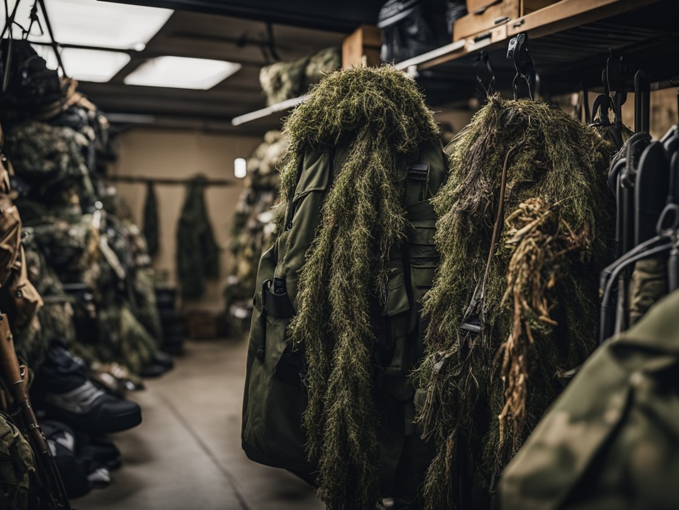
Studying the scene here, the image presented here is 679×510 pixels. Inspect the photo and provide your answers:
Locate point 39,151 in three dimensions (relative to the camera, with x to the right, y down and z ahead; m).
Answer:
(-1.85, -0.64, 3.89)

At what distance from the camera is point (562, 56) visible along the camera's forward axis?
2.42 m

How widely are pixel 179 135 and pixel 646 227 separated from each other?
7.52 meters

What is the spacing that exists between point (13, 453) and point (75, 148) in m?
2.49

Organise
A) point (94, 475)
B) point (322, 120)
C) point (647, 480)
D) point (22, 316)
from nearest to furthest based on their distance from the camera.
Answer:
1. point (647, 480)
2. point (322, 120)
3. point (22, 316)
4. point (94, 475)

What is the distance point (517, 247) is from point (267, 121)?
9.93ft

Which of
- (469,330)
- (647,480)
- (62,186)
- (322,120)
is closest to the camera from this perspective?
(647,480)

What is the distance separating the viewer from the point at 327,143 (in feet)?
6.98

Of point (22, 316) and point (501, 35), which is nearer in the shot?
point (501, 35)

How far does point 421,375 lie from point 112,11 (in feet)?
11.0

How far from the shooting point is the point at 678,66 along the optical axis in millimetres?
2064

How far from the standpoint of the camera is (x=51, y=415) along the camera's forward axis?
340cm

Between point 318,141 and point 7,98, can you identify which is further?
point 7,98

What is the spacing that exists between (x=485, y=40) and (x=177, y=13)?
2.64 m

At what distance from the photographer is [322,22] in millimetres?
3525

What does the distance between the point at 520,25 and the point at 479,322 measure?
1.05 meters

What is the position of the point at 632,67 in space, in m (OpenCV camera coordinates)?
(0.97, -0.62, 2.10)

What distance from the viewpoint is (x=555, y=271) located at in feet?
5.00

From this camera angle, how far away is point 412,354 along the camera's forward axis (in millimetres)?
2042

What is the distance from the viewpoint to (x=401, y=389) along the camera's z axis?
2.04 meters

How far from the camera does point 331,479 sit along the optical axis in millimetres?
1985

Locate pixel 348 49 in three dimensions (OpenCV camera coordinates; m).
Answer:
(0.05, -1.19, 3.66)

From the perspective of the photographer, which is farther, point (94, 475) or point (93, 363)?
point (93, 363)
